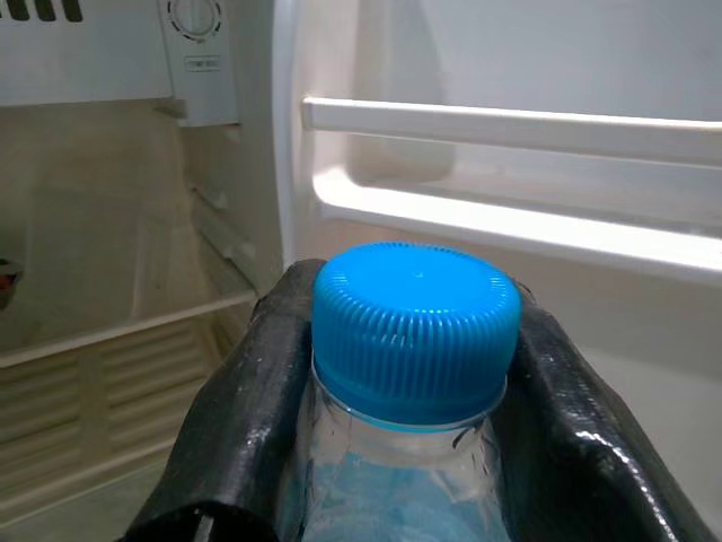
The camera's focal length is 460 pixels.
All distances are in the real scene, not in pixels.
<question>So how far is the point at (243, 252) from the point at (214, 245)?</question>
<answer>~11.4 cm</answer>
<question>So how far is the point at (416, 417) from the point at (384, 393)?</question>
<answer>~0.6 cm</answer>
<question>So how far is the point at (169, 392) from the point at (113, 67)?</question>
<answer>~39.4 cm</answer>
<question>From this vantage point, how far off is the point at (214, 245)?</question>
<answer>~57.6 cm</answer>
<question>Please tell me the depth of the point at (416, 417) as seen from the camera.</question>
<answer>~6.0 cm</answer>
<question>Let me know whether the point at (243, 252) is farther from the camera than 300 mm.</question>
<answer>Yes</answer>
